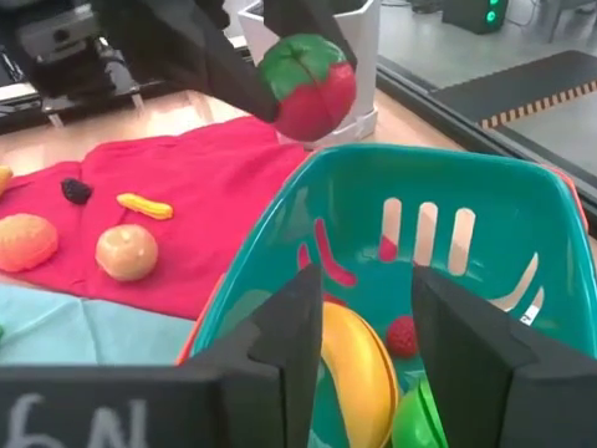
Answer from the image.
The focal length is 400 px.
**Describe the move, relative to the hand, that would put the fingertips at the red berry at (403, 335). Measure in cm. A rough figure will do.**
Right 4cm, down 10cm and forward 12cm.

**Would the yellow banana at (353, 361) remain out ahead of the end effector after it moves 18cm forward?**
No.

